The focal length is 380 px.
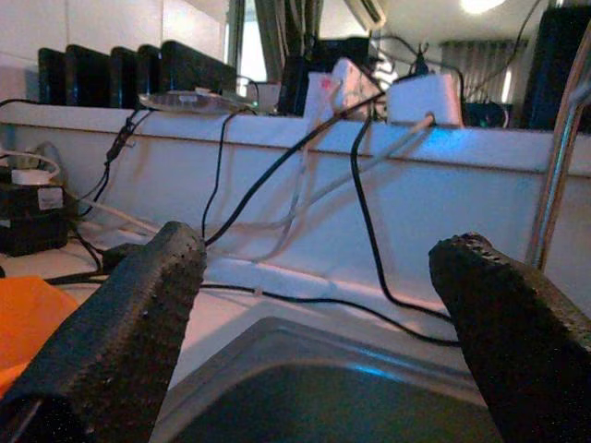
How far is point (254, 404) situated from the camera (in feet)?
1.112

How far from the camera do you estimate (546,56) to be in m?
0.400

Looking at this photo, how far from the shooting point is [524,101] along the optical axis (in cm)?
42.1

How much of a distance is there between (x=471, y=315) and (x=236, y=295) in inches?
17.00

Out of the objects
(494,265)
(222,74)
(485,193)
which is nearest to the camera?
(494,265)

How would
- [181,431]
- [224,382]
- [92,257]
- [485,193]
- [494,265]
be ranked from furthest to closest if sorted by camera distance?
[92,257]
[485,193]
[224,382]
[181,431]
[494,265]

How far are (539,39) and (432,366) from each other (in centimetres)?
37.6

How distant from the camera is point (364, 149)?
1.341 ft

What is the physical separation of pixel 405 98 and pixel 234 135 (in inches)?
8.68

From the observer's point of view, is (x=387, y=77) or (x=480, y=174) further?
(x=387, y=77)

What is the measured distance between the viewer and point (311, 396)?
14.35 inches

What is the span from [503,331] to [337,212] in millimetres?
379

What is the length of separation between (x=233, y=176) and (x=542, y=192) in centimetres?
35.3

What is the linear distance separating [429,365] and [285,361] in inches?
5.82

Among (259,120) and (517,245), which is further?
(259,120)

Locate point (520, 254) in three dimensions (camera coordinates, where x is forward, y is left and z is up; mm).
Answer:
(371, -229, -37)

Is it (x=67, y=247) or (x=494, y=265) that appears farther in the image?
(x=67, y=247)

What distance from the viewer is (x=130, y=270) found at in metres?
0.072

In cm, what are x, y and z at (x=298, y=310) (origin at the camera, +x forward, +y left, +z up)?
(46.3, -0.5, -11.7)

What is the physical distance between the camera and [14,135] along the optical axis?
0.714 meters

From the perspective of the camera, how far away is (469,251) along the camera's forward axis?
0.292 feet

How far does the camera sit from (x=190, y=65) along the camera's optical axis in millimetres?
607

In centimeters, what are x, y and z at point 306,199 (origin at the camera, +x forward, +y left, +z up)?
(46.3, -1.4, 2.2)
